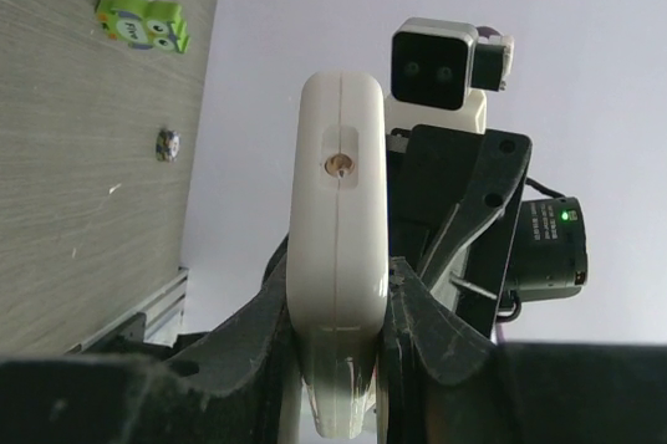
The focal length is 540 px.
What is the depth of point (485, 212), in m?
0.229
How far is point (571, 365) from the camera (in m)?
0.034
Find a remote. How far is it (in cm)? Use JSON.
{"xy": [337, 190], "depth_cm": 9.6}
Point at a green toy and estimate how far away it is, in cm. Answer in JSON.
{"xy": [141, 20], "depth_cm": 45.3}
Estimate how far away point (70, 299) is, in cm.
48.9
